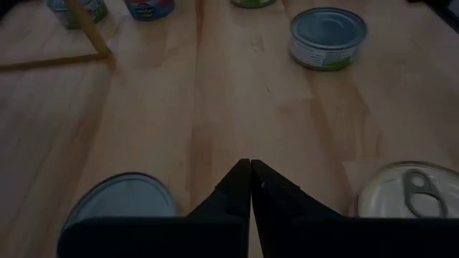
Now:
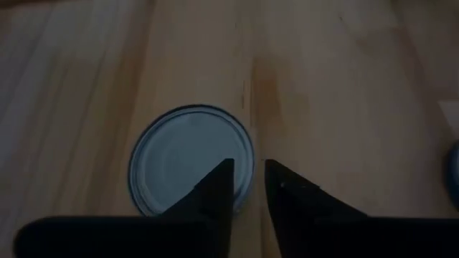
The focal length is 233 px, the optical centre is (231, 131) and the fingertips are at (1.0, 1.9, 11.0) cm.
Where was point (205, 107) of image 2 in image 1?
[140, 174]
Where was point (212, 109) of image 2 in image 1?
[143, 178]
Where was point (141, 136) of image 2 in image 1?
[79, 202]
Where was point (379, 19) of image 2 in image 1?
[297, 91]
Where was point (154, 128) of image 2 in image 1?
[92, 194]
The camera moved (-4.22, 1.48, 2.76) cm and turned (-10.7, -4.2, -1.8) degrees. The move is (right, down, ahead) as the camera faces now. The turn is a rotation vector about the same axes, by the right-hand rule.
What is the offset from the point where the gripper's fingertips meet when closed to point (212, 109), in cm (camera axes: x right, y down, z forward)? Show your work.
In image 1: (143, 178)
Lens distortion: small
With the camera's turn undone = (143, 178) rotated by (10.7, 4.2, 1.8) degrees = (163, 131)
Parallax in x = 163 - 212 = -49 px
Pixels from centre = 163 - 231 = -68 px
Depth = (focal length * move right - pixels from centre * move ahead) / parallax = (233 * (-4.22) - (-68) * 2.76) / (-49) = (-983.26 - (-187.68)) / (-49) = -795.58 / (-49) = 16.2 cm
Right of the camera = (x - centre x) * depth / focal length = (212 - 231) * 16.2 / 233 = -1.3 cm
Down from the camera = (y - centre y) * depth / focal length = (109 - 131) * 16.2 / 233 = -1.5 cm
From the fingertips = (right, down, depth) - fingertips = (-1.3, -1.5, 16.2) - (1.0, 1.9, 11.0) = (-2.3, -3.4, 5.2) cm
Between the fingers? no
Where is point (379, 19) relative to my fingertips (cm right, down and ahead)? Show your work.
In image 1: (297, 91)
Lens distortion: small
With the camera's turn undone = (297, 91) rotated by (10.7, 4.2, 1.8) degrees = (322, 45)
Parallax in x = 322 - 379 = -57 px
Pixels from centre = 322 - 231 = 91 px
Depth = (focal length * move right - pixels from centre * move ahead) / parallax = (233 * (-4.22) - 91 * 2.76) / (-57) = (-983.26 - 251.16) / (-57) = -1234.42 / (-57) = 21.7 cm
Right of the camera: about 14.0 cm
Down from the camera: about -10.5 cm
From the fingertips = (right, down, depth) - fingertips = (14.0, -10.5, 21.7) - (1.0, 1.9, 11.0) = (13.0, -12.4, 10.7) cm
Between the fingers? no
